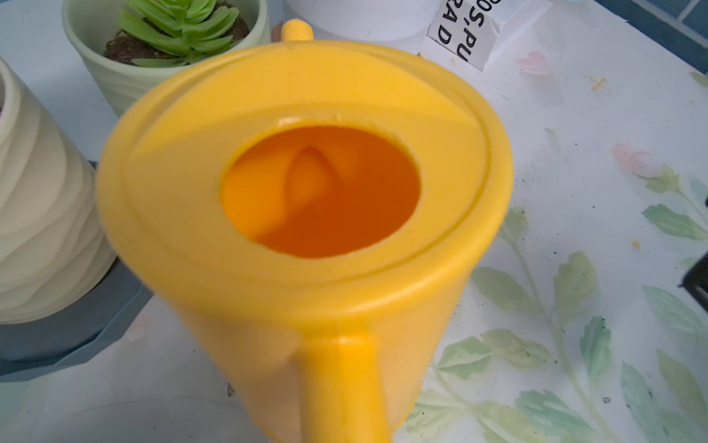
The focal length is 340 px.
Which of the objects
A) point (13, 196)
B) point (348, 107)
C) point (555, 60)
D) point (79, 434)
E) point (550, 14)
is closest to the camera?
point (348, 107)

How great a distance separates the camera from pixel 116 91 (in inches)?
6.83

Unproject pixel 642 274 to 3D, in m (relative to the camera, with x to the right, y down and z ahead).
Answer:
(0.219, 0.039, 0.250)

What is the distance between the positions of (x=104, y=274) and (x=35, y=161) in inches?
2.96

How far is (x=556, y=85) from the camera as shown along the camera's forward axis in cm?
34.8

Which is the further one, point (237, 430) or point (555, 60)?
point (555, 60)

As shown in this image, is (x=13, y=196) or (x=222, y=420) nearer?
(x=13, y=196)

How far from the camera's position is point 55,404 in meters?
0.174

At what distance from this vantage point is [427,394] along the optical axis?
0.634ft

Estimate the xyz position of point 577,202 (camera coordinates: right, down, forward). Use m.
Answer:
(0.183, -0.012, 0.277)

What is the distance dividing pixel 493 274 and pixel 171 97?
0.220m

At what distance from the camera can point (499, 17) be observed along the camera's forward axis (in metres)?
0.313

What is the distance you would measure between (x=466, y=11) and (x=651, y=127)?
0.205 m

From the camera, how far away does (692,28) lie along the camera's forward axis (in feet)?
1.328

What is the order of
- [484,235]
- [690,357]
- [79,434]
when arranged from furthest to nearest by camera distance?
1. [690,357]
2. [79,434]
3. [484,235]

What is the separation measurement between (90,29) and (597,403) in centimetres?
35.5

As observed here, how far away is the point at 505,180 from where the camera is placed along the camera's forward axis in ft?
0.230

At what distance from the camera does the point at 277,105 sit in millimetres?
89

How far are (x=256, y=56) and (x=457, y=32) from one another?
0.300 meters

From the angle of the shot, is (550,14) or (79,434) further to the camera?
(550,14)

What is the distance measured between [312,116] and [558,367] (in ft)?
0.726

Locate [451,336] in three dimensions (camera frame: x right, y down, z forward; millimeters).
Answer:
(64, 72, 212)

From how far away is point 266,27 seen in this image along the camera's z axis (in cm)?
19.3
